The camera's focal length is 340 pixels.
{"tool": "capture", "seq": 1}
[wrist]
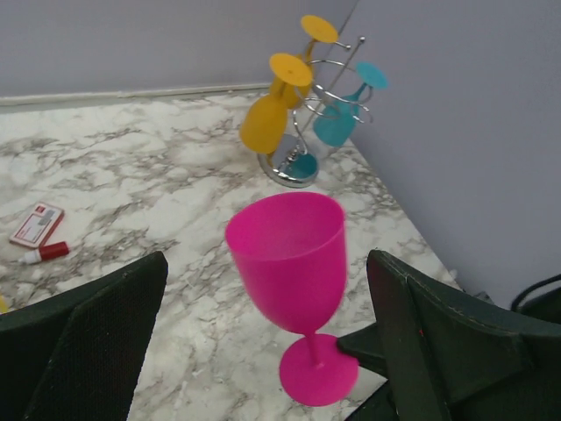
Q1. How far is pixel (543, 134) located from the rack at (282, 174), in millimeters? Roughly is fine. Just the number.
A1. 509

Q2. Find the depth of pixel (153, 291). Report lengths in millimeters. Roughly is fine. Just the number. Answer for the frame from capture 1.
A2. 132

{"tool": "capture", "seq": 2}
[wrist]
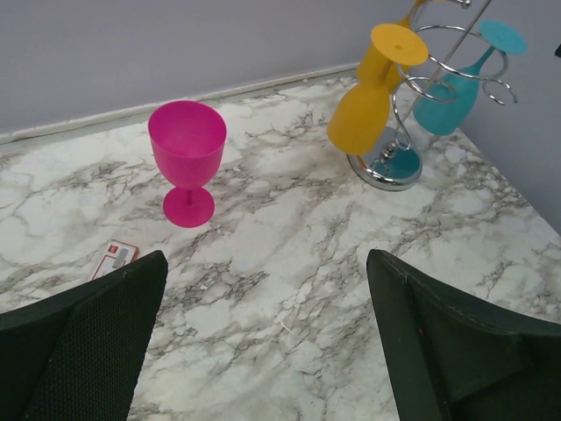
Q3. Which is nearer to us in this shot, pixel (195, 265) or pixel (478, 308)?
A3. pixel (478, 308)

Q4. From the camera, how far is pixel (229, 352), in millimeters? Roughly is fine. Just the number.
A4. 422

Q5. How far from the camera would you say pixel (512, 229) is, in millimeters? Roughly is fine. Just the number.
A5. 636

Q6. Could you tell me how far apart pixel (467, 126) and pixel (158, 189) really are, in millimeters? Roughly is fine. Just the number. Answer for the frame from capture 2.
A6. 686

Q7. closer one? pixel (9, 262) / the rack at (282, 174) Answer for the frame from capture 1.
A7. pixel (9, 262)

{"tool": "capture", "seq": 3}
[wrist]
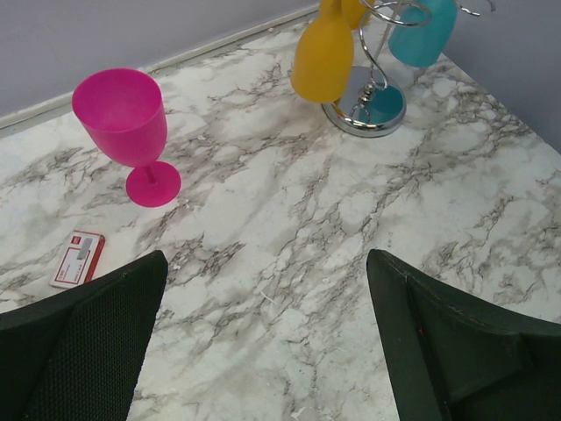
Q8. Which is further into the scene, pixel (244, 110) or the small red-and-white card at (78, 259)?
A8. pixel (244, 110)

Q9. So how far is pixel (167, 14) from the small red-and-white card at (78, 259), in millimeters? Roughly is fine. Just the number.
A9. 398

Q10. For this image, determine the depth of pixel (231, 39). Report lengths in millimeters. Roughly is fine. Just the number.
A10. 628

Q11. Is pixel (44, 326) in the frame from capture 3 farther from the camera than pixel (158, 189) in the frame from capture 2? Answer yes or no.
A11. no

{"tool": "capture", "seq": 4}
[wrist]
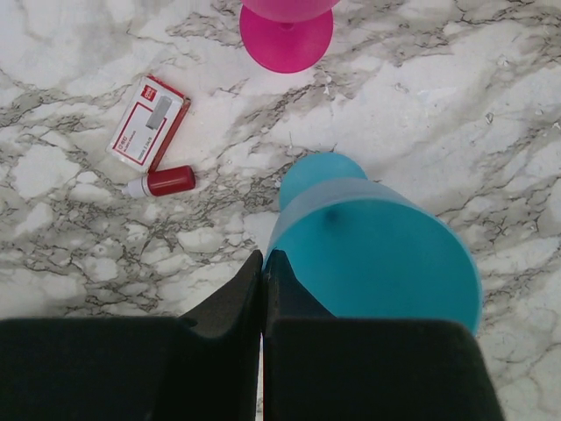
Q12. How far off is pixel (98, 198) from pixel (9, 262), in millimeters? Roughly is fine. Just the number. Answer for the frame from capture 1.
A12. 153

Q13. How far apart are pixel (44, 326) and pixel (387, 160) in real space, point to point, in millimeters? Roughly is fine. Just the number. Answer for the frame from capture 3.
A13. 534

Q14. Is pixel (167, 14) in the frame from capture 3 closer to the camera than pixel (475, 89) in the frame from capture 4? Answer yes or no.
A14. no

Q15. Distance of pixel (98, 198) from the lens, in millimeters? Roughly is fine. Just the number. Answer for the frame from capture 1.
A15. 565

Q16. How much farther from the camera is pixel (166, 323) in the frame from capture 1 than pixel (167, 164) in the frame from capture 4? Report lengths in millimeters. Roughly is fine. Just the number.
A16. 217

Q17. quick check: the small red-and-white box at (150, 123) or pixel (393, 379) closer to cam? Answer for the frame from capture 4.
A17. pixel (393, 379)

